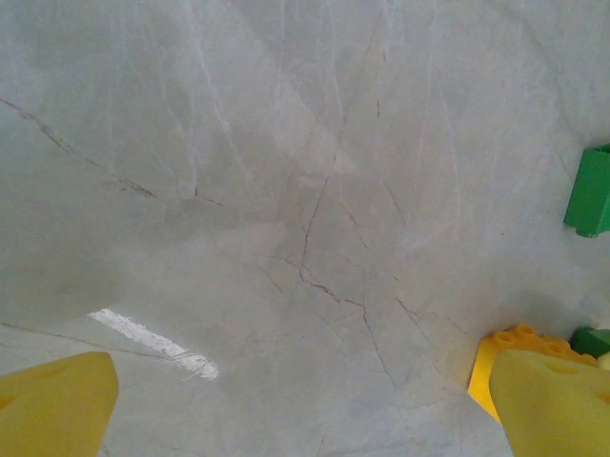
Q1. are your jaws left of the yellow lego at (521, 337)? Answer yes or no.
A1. Yes

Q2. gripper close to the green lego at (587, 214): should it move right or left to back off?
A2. Left

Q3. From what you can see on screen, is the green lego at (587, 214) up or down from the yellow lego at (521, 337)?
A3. Up

